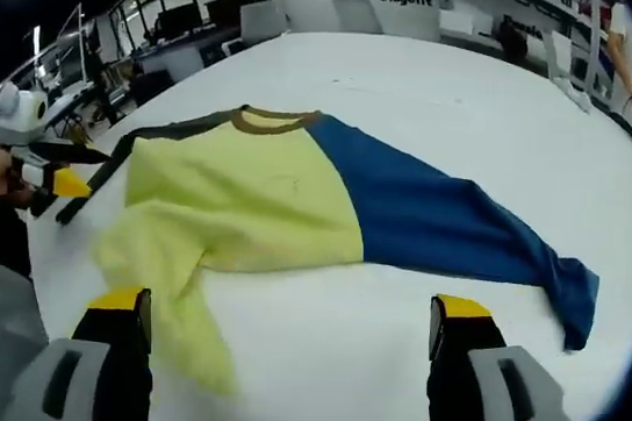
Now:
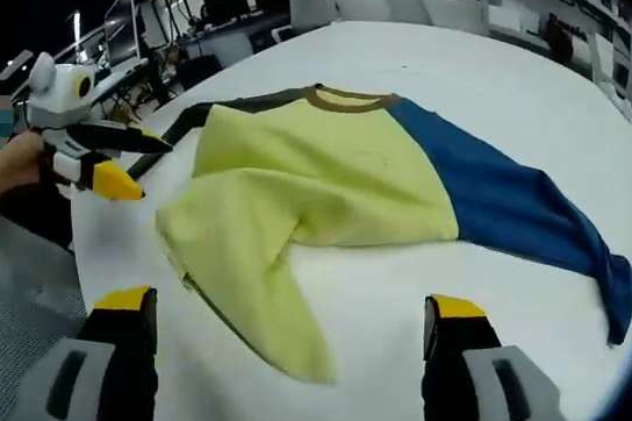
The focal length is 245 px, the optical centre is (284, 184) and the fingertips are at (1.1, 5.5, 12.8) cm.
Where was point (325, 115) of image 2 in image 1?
[247, 139]
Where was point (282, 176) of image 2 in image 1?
[186, 210]
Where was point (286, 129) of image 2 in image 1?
[202, 159]
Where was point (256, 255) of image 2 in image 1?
[166, 283]
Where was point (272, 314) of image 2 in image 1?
[182, 338]
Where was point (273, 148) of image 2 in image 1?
[186, 179]
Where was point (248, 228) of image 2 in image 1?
[160, 257]
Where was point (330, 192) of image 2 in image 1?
[235, 221]
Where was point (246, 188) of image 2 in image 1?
[157, 222]
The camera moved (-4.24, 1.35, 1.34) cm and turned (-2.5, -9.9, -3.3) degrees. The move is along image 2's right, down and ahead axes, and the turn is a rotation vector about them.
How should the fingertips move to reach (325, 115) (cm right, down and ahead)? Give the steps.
Match in image 1: (247, 139)
Lens distortion: too large to triangulate
Depth by eye ≈ 30.3 cm
Right of the camera ≈ 5.3 cm
Down from the camera ≈ -8.8 cm
Offset = (right, down, depth) - fingertips = (5.3, -8.8, 30.3) - (1.1, 5.5, 12.8) = (4.2, -14.3, 17.5) cm
Between the fingers? no
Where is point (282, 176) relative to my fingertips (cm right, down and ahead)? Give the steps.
Match in image 1: (186, 210)
Lens distortion: too large to triangulate
Depth by eye ≈ 17.8 cm
Right of the camera = (x - centre x) × depth / focal length = (282 - 284) × 17.8 / 245 = -0.1 cm
Down from the camera = (y - centre y) × depth / focal length = (176 - 184) × 17.8 / 245 = -0.6 cm
Offset = (right, down, depth) - fingertips = (-0.1, -0.6, 17.8) - (1.1, 5.5, 12.8) = (-1.2, -6.1, 5.0) cm
Between the fingers? no
